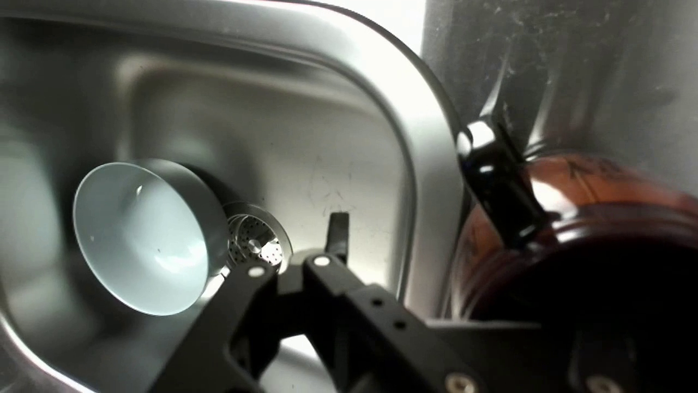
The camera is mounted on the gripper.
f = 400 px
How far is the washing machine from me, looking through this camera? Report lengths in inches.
washing machine not visible
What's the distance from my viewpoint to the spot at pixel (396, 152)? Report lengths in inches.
about 14.7 inches
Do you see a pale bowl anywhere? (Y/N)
Y
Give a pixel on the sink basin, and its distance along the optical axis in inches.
(381, 82), 8.1 inches
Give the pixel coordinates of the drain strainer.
(253, 243)
